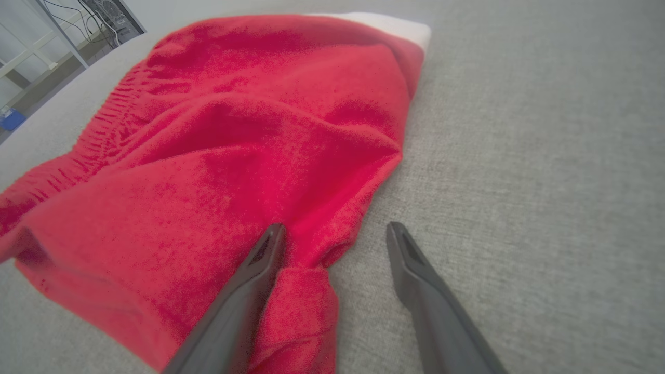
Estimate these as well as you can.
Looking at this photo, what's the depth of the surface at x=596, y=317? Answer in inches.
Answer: 2.4 inches
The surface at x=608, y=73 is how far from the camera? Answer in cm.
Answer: 9.3 centimetres
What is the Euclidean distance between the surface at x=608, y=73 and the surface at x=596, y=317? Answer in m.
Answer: 0.095 metres
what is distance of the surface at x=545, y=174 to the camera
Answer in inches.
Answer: 3.2 inches
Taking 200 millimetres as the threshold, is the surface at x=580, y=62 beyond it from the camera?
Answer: no
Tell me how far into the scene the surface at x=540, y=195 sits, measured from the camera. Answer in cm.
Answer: 7.9 centimetres
